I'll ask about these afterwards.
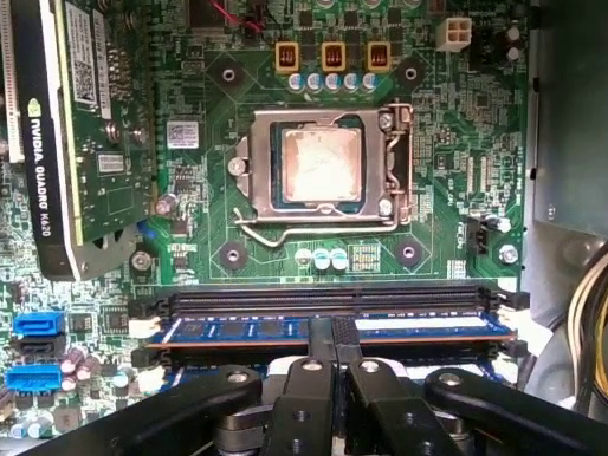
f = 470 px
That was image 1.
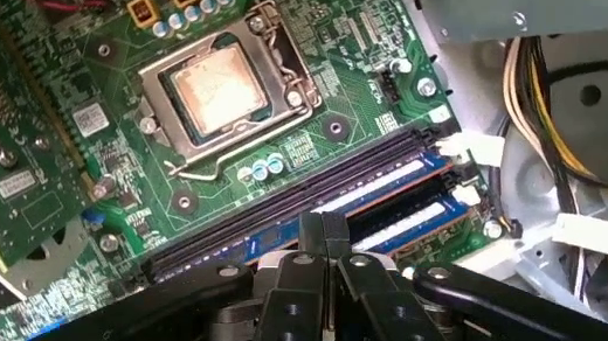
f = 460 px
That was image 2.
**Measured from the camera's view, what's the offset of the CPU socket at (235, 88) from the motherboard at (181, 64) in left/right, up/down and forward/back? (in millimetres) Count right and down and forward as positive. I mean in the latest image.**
[23, 10, 1]

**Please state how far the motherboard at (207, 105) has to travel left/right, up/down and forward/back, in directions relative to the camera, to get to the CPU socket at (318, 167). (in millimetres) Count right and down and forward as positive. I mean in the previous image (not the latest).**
[46, 26, -2]

